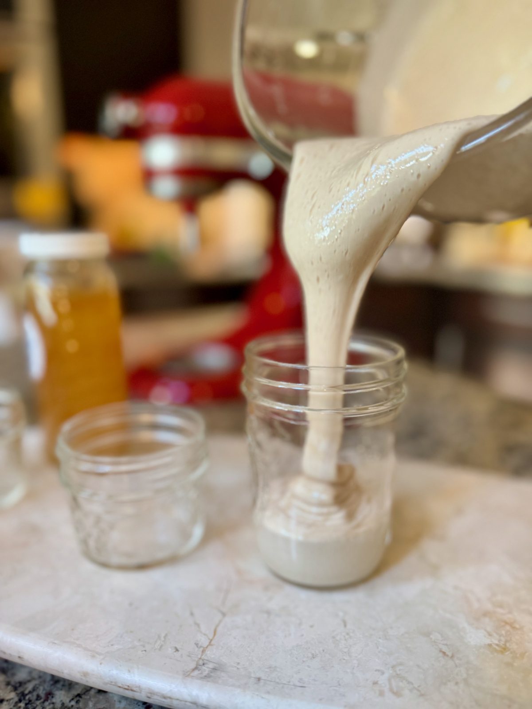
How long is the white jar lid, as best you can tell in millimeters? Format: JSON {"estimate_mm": 49}
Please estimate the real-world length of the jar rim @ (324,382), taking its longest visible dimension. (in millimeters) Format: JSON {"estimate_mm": 76}
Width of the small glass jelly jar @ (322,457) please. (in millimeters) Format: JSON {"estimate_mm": 66}
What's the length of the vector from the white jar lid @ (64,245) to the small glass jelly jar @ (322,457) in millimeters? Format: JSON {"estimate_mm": 186}
